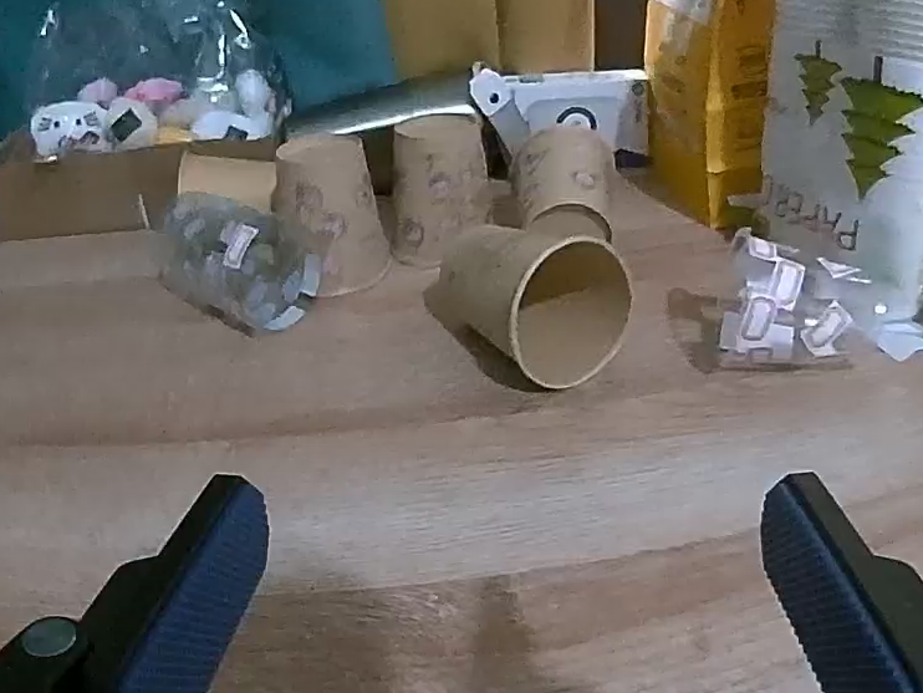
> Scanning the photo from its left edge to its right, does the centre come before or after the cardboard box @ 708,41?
before
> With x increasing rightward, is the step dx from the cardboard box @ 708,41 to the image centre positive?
no
